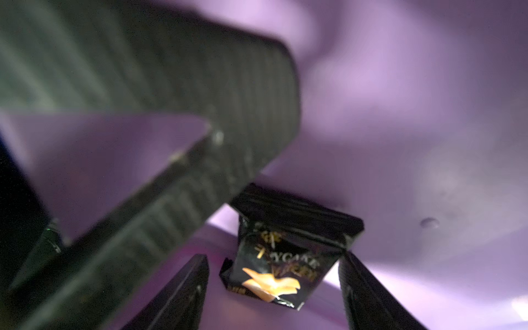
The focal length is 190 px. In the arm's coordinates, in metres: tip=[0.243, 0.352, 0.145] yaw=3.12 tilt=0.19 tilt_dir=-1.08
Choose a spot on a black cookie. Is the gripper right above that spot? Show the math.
Black cookie: pixel (288, 274)
Going straight down, the gripper lands at: (275, 269)
Gap right in the picture ≈ 0.007 m
Gap up in the picture ≈ -0.003 m
Picture right, in the arm's axes = (cos(yaw), sin(yaw)) = (cos(3.12), sin(3.12)) = (-1.000, 0.022)
Picture up, in the arm's axes = (-sin(yaw), cos(yaw)) = (-0.022, -1.000)
Move = gap right × picture right + gap up × picture up = 0.007 × (-1.000, 0.022) + (-0.003) × (-0.022, -1.000) = (-0.007, 0.003) m
New position = tip + move = (0.243, 0.352) + (-0.007, 0.003) = (0.236, 0.355) m
Length of the move = √((-0.007)² + 0.003²) = 0.008 m
Lined up (within 0.02 m)? 0.008 < 0.02, so yes
